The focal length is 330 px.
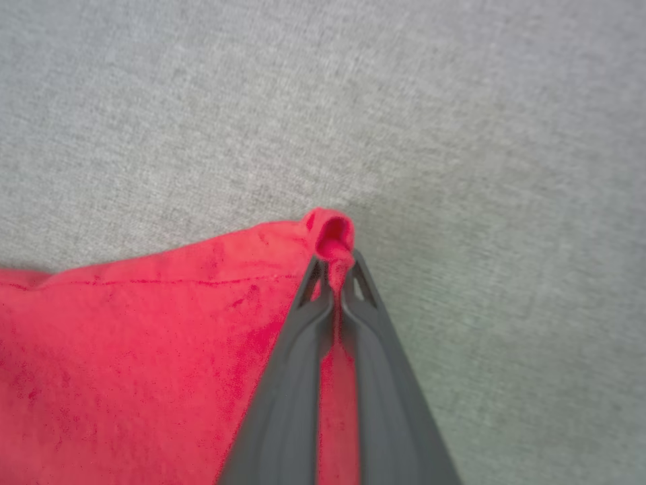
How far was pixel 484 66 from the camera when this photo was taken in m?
0.121

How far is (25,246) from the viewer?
13.0 centimetres

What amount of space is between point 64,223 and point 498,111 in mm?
173

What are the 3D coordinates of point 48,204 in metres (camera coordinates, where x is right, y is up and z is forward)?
(-0.109, 0.015, 0.130)

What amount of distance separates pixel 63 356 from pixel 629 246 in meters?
0.219

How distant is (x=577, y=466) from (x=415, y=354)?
2.94 inches

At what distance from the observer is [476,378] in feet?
0.382

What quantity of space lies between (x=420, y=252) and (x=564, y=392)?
7.4 centimetres

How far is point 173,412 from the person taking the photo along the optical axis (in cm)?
12.4

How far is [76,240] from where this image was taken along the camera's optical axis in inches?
5.05

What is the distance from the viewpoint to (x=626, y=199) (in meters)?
0.116

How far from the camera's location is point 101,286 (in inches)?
4.87

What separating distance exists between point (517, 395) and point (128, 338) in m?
0.146

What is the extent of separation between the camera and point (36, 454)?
12.8 cm

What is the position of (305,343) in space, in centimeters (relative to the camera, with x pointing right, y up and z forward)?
(-0.4, -2.2, 7.1)

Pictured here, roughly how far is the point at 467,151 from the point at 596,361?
0.298 ft

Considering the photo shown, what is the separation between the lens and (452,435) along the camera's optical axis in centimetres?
11.7

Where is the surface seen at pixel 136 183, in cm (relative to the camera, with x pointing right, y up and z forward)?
(-7.2, 2.3, 12.7)
